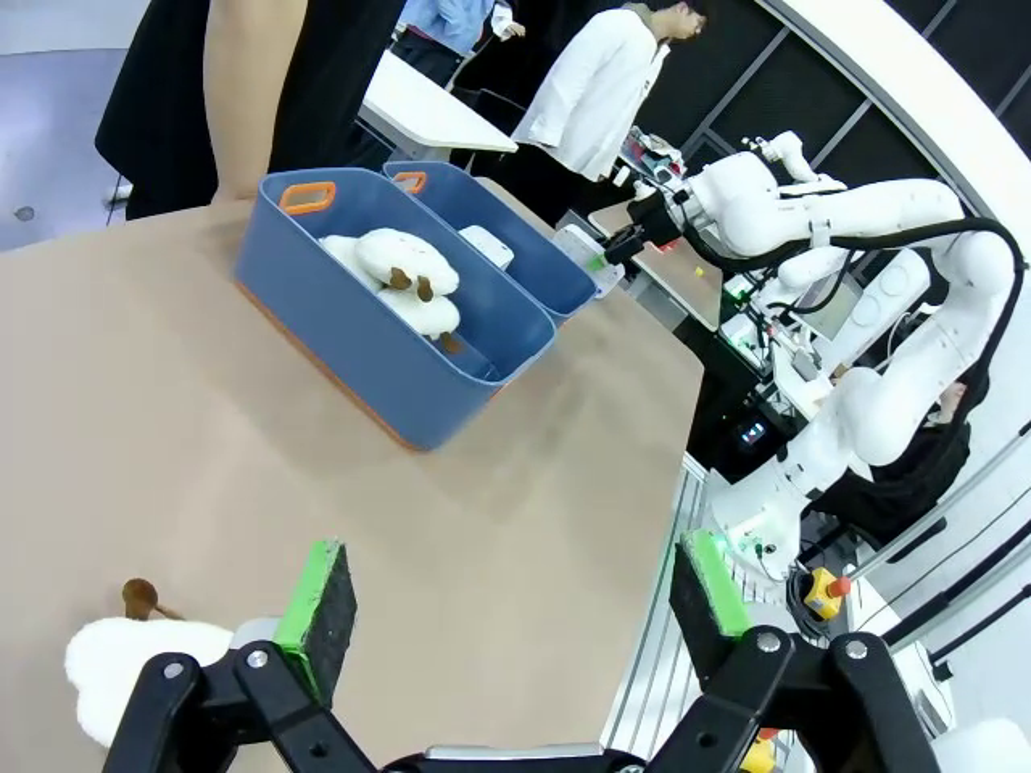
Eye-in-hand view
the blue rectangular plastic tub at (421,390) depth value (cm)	44.0
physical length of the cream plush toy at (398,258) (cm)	10.3
